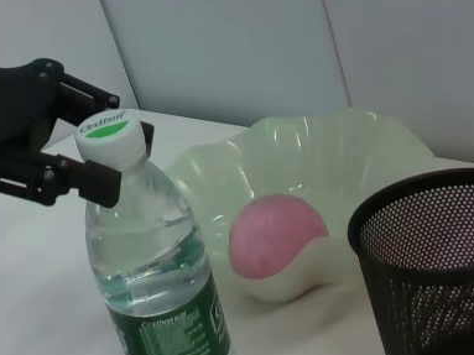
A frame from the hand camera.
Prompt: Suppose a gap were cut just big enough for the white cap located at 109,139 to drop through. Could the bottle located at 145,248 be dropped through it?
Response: no

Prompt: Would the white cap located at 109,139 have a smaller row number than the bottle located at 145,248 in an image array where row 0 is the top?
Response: yes

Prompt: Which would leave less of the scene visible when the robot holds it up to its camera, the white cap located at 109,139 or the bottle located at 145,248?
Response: the bottle

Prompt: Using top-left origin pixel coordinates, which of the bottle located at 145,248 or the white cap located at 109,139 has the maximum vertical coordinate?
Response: the bottle

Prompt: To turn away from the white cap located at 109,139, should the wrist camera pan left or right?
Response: right

